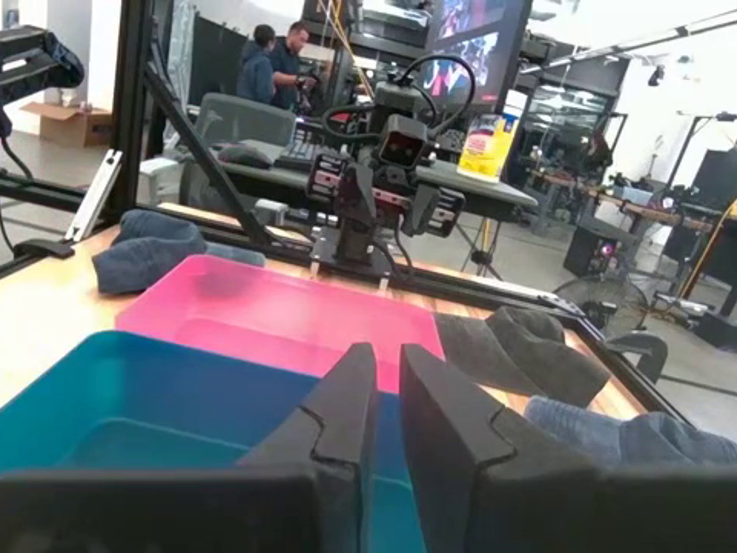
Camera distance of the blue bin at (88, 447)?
32.3 centimetres
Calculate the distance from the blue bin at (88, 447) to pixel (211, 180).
49.8 centimetres
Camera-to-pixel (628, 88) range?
480.6 centimetres
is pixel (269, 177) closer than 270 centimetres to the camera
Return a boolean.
True
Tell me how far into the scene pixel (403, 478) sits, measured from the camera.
37.0 centimetres
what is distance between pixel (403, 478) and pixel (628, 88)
541.7 centimetres
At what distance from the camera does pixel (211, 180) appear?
74.4 centimetres
